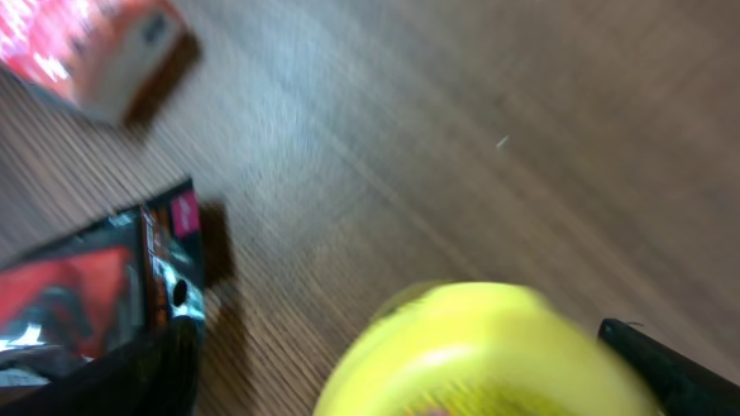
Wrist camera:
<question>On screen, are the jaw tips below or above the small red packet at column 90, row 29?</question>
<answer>below</answer>
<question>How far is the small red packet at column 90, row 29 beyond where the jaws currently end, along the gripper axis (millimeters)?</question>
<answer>roughly 79 millimeters</answer>
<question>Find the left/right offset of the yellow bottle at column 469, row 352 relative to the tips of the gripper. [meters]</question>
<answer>0.011 meters to the right</answer>
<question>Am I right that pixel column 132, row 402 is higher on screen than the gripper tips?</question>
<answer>no</answer>
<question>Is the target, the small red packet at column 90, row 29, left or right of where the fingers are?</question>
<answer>left</answer>
